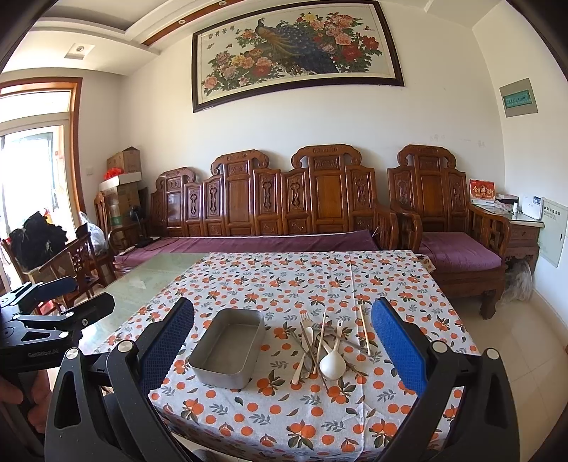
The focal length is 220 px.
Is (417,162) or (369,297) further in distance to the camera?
(417,162)

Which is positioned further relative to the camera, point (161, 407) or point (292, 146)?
point (292, 146)

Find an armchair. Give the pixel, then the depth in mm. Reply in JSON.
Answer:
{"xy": [458, 242], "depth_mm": 1080}

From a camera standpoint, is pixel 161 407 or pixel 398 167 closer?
pixel 161 407

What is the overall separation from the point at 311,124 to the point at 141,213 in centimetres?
175.7

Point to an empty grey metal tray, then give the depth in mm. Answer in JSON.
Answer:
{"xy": [229, 346], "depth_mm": 461}

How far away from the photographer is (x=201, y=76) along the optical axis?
61.86 inches

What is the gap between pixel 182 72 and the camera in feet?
5.281

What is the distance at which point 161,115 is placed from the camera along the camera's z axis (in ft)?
5.873

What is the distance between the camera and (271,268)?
86.2cm

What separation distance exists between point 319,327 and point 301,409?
0.236 meters

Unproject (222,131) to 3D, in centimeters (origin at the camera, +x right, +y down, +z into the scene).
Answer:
(-53.4, -86.6, 171.5)

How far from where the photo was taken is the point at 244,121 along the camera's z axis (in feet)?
5.408

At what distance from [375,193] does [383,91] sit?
0.837 metres

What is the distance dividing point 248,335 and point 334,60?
1879 mm

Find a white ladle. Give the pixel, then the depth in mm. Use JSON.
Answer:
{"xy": [332, 362], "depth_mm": 367}

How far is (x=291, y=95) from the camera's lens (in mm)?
1505

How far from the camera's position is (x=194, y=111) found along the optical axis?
5.558ft

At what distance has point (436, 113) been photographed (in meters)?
1.252

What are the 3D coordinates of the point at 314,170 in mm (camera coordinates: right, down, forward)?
(230, -449, 1583)

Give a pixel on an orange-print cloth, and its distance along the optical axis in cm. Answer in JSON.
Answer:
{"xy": [319, 277], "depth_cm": 75.6}

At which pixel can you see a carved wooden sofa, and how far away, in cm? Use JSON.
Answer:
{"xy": [291, 210], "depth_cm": 164.1}
